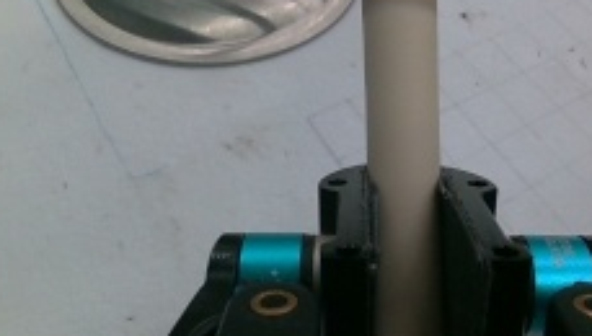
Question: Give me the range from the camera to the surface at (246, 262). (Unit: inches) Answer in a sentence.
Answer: In camera coordinates, the surface at (246, 262) has a depth of 3.3 inches.

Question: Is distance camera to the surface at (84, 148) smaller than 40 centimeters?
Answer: Yes

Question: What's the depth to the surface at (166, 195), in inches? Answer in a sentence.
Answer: Relative to the camera, the surface at (166, 195) sits at a depth of 8.2 inches.

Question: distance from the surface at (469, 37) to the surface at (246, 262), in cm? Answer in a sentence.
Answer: The straight-line distance between the surface at (469, 37) and the surface at (246, 262) is 20.7 centimeters.

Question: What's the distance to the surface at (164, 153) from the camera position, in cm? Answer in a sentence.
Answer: From the viewpoint of this photo, the surface at (164, 153) is 21.9 centimeters away.

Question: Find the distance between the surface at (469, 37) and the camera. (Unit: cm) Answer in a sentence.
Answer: The surface at (469, 37) is at a depth of 25.7 centimeters.

